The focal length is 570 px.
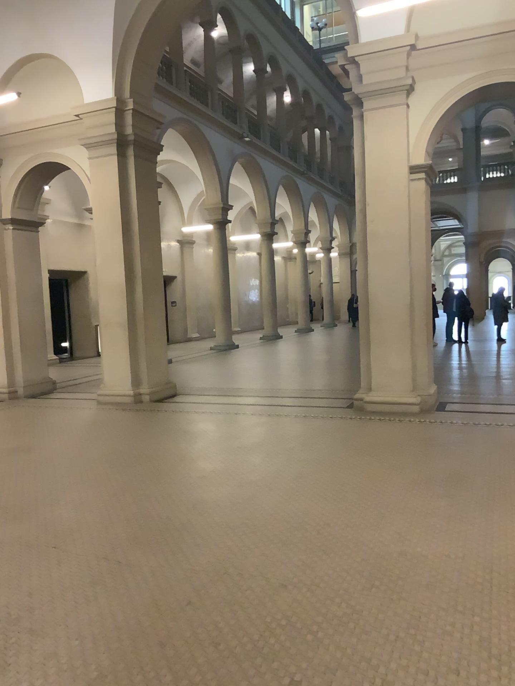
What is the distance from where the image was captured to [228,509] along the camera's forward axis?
4.20m

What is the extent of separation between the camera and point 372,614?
2773 mm

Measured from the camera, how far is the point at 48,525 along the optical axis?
4.04m

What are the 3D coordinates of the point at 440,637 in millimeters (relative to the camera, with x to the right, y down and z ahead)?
(828, 1365, 2570)

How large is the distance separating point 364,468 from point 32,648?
10.2ft

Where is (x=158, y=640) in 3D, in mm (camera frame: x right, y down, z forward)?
(-452, 1407, 2625)

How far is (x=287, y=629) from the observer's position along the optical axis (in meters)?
2.67

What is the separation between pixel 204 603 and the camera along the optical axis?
2.93 metres

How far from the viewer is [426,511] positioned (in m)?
4.00

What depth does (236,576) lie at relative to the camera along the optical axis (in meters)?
3.19

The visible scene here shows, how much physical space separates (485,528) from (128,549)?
229 centimetres

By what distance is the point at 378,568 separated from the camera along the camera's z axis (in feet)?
10.6

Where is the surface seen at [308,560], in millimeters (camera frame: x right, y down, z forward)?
(307, 1323, 3352)

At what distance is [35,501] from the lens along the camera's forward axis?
178 inches
